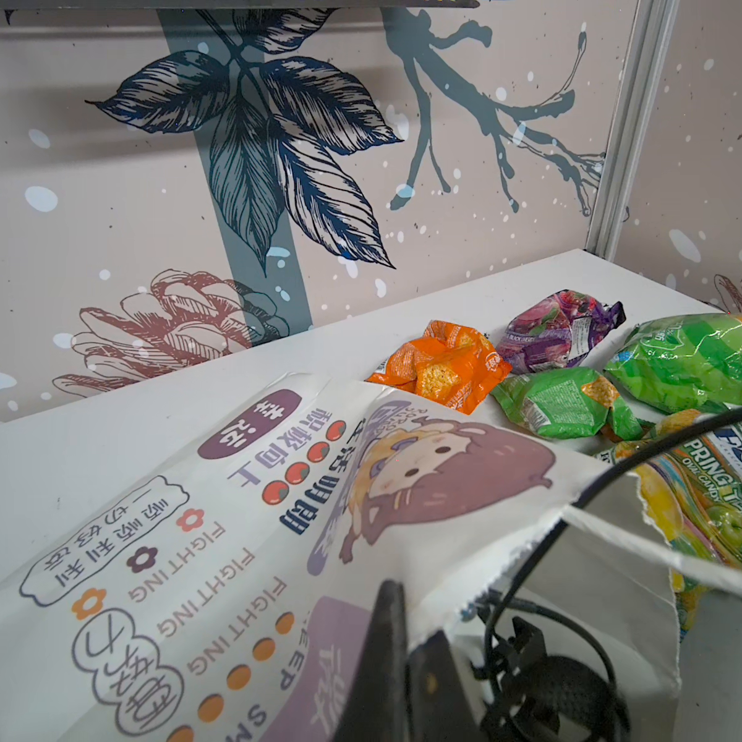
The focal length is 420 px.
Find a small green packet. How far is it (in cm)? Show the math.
Pixel: (558, 403)
Opposite edges: (499, 403), (624, 403)
Size in the image = 624 - 499 = 125 px
True size ≈ 11.5 cm
Depth = focal length · true size / size in the image = 420 · 11.5 / 125 = 38.6 cm
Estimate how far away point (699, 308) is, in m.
0.600
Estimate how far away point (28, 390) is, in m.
0.467
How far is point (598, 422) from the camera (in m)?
0.366
